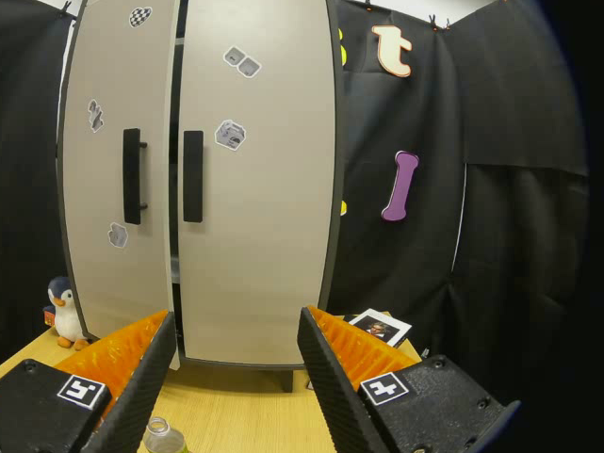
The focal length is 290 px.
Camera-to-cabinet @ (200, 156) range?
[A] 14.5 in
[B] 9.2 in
[A]
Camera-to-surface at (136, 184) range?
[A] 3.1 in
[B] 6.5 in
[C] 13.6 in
[C]
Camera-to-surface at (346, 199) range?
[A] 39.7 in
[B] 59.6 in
[A]
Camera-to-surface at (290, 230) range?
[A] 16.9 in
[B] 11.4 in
[A]
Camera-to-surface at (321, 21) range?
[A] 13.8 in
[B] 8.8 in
[A]
